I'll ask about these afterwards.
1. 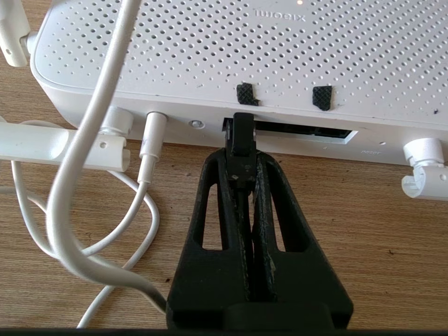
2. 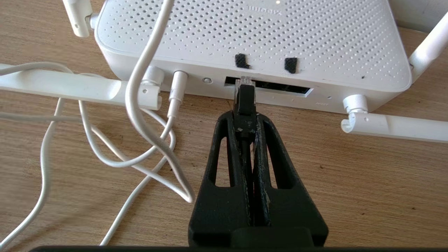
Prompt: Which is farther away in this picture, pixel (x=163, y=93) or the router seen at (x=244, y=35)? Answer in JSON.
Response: {"result": "pixel (x=163, y=93)"}

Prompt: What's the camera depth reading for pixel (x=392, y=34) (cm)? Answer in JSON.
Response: {"result_cm": 15.2}

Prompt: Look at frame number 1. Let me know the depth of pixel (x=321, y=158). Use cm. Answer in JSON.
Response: {"result_cm": 15.2}

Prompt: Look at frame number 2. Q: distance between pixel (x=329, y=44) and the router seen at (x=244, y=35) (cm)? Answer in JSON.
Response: {"result_cm": 5.3}

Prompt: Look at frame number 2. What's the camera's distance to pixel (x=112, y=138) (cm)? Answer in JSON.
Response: {"result_cm": 14.2}

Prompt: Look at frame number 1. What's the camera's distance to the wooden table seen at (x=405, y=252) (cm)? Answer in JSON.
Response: {"result_cm": 13.5}

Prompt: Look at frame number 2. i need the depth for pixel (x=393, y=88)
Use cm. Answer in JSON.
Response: {"result_cm": 13.8}

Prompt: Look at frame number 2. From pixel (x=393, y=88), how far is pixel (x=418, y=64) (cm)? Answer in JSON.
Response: {"result_cm": 4.2}

